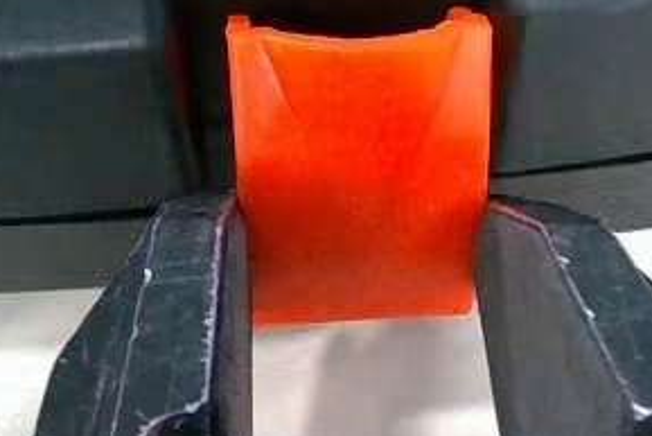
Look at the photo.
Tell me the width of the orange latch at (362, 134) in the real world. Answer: Probably around 1.1 in.
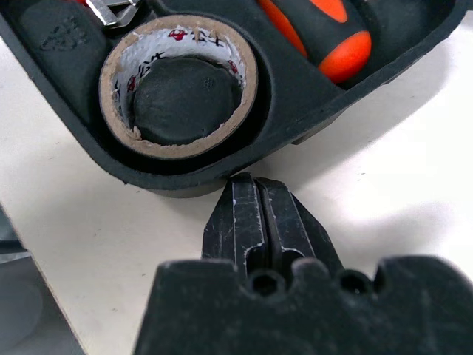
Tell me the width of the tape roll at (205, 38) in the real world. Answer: Probably around 2.2 in.
